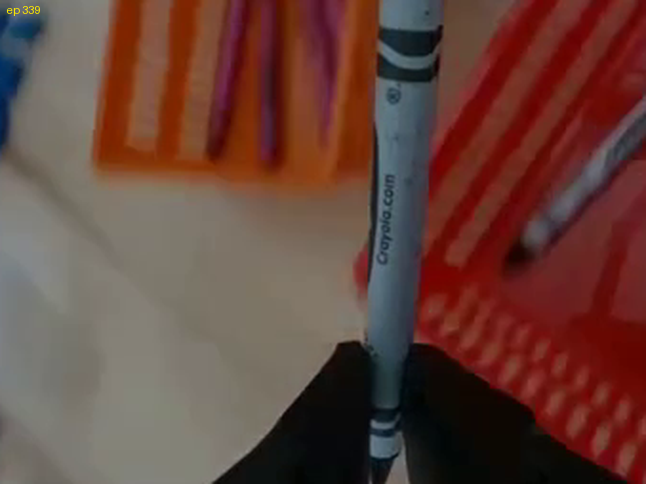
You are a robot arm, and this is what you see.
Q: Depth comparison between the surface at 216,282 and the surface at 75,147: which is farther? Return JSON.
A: {"estimate": "surface at 75,147"}
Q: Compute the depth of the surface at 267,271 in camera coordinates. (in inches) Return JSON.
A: {"estimate_in": 10.5}
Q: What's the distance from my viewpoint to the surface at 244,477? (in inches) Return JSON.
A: {"estimate_in": 2.3}
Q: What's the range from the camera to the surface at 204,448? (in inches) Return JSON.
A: {"estimate_in": 10.8}
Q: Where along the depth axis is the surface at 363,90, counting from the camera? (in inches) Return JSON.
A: {"estimate_in": 7.8}
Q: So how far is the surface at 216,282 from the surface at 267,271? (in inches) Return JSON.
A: {"estimate_in": 1.1}
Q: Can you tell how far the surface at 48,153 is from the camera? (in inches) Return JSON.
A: {"estimate_in": 14.0}
